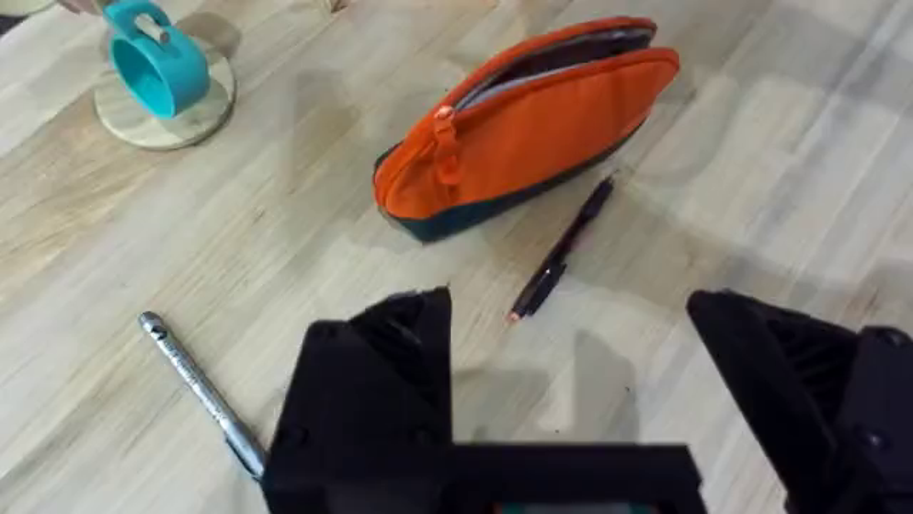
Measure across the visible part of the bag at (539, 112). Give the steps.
Actual size ~ 21.1 cm
Edges: (377, 199), (660, 48)
Size in pixels = sqrt((660 - 377)**2 + (199 - 48)**2) = 321 px
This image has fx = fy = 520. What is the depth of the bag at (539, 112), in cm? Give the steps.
Distance from the camera = focal length * actual size / size in pixels = 520 * 21.1 / 321 = 34.2 cm
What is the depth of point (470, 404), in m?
0.352
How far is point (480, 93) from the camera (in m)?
0.310
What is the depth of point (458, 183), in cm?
33.4
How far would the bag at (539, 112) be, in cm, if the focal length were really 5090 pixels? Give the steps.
Distance from the camera = focal length * actual size / size in pixels = 5090 * 21.1 / 321 = 334.6 cm
